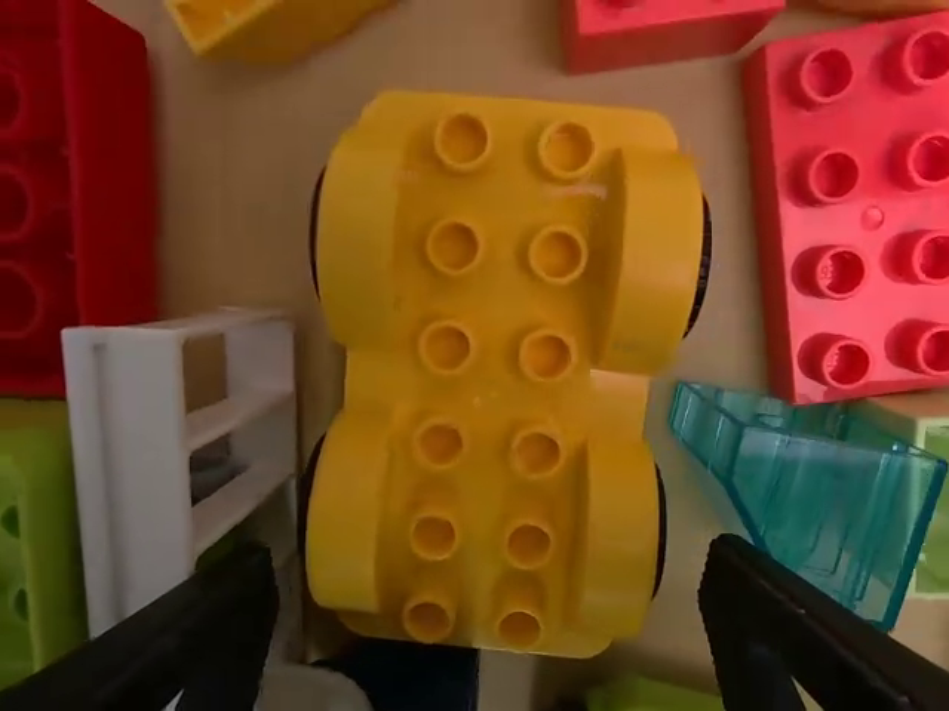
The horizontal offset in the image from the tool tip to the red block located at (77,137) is 3 in to the left.
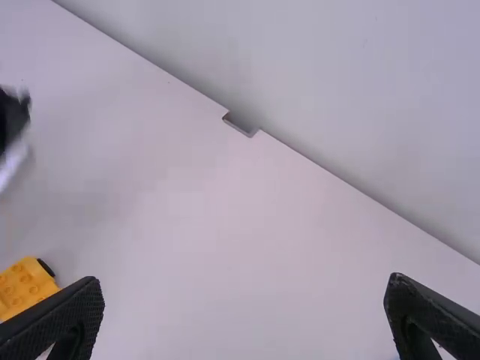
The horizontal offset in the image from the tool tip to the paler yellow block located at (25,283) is 9 in to the left.
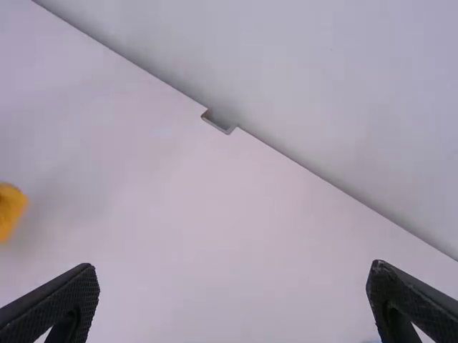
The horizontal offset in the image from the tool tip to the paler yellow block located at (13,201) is 9 in to the left.
